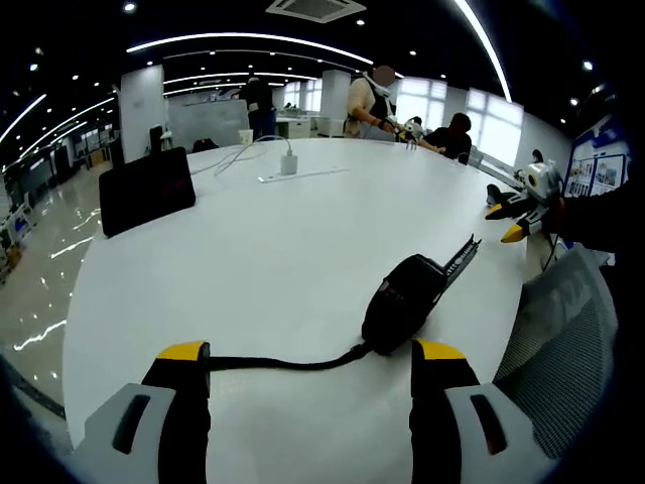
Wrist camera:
Between the spot at 307,390 and the spot at 398,219, the one lying at greater depth is the spot at 398,219.
The spot at 397,214 is at a depth of forty-three centimetres.
Of the spot at 364,217 and the spot at 383,145, the lower depth value goes to the spot at 364,217.
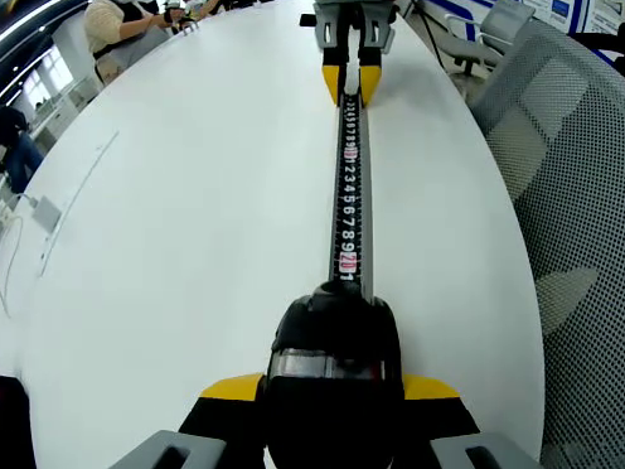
Between the spot at 337,69 and the spot at 430,366, the one lying at greater depth is the spot at 337,69.
The spot at 542,148 is at a depth of eighteen centimetres.
Of the spot at 277,301 and the spot at 212,73, the lower depth value goes to the spot at 277,301.
